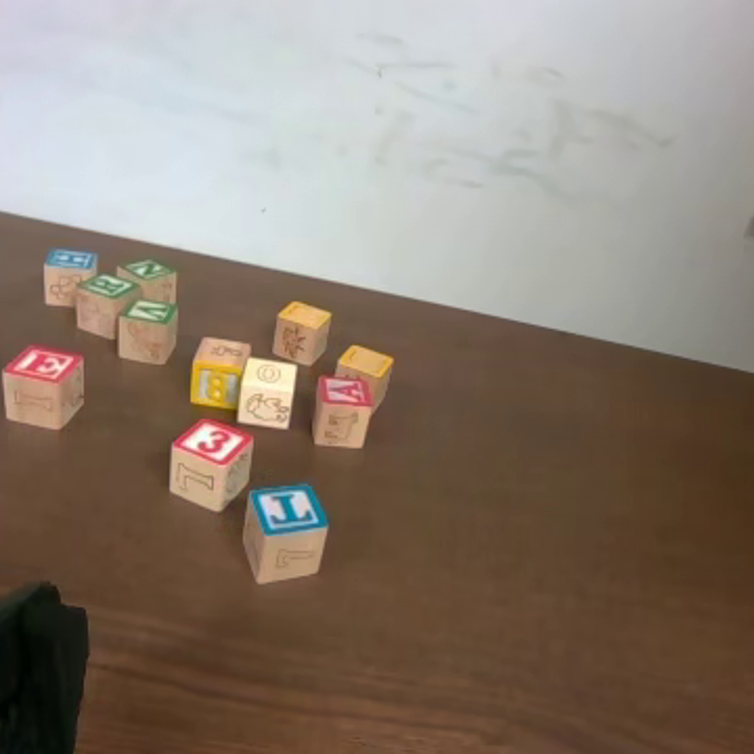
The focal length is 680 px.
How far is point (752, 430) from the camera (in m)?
0.558
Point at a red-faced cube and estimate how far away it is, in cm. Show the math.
Location: (42, 375)
Edges: (42, 346), (42, 426)
Span in the image = 426 − 346 = 80 px
True span ≈ 4.3 cm
Depth = focal length × true span / span in the image = 680 × 4.3 / 80 = 36.5 cm
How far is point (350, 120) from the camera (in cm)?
55.0
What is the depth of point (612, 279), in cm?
61.8
